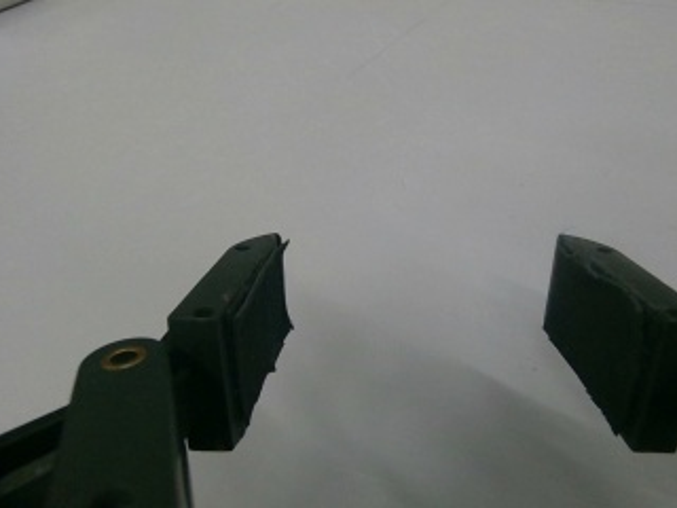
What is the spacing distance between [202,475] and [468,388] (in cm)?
7.1

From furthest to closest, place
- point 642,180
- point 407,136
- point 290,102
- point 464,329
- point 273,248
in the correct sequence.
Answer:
1. point 290,102
2. point 407,136
3. point 642,180
4. point 464,329
5. point 273,248

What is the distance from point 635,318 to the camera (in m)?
0.069

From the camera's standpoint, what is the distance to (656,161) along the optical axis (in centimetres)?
16.1

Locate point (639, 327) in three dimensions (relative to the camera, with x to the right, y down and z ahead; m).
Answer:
(0.047, 0.011, 0.067)

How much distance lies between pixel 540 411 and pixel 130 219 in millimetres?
166

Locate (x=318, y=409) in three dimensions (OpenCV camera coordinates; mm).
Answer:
(-5, 41, 123)

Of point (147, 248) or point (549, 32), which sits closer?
point (147, 248)

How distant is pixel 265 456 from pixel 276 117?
162 millimetres

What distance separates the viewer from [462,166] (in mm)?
179

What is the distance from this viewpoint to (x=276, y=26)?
307 mm

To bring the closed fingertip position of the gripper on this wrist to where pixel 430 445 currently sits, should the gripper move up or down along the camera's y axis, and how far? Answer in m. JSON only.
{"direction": "down", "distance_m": 0.040}

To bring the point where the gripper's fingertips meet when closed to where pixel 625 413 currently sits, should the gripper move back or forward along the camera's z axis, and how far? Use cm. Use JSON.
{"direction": "back", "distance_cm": 4.0}

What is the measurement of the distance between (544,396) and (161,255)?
13.7cm

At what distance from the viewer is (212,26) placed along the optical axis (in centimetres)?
32.5

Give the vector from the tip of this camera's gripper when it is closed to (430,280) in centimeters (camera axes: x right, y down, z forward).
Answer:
(1.0, 0.2, 3.3)

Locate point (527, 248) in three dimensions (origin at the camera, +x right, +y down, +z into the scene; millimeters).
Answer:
(62, -2, 145)

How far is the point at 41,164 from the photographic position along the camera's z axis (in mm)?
235

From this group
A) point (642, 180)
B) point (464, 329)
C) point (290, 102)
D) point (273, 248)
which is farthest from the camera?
point (290, 102)

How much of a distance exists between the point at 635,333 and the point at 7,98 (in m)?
0.348

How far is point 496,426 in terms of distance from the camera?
0.361 feet

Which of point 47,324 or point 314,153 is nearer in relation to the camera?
point 47,324

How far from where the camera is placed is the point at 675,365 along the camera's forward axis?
6.5 cm

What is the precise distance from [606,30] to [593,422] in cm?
22.3

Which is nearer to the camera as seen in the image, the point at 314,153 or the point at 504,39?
the point at 314,153

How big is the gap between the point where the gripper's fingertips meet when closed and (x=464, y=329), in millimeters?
30

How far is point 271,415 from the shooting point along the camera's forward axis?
0.124 metres
